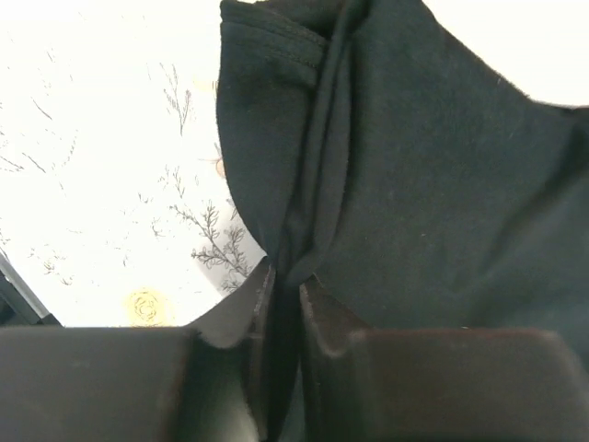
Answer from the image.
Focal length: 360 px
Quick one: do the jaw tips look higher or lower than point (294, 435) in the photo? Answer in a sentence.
The jaw tips are higher in the photo.

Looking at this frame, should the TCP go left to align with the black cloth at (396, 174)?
No

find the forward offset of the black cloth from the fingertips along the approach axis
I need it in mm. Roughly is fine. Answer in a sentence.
For the fingertips to be even with the black cloth, the arm must advance 51 mm.

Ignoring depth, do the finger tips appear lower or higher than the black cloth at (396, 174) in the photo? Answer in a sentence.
The finger tips are lower in the photo.

